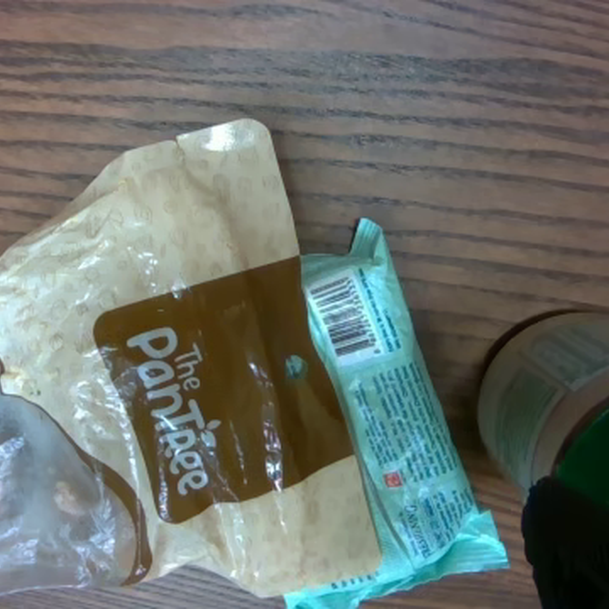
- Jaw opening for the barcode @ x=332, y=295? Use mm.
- 14 mm
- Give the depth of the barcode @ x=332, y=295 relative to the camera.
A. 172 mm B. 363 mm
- A
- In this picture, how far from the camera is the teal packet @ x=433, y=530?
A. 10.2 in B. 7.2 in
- B
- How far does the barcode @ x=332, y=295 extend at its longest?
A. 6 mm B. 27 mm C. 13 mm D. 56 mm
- B
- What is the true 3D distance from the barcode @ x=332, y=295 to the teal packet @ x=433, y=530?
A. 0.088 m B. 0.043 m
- A
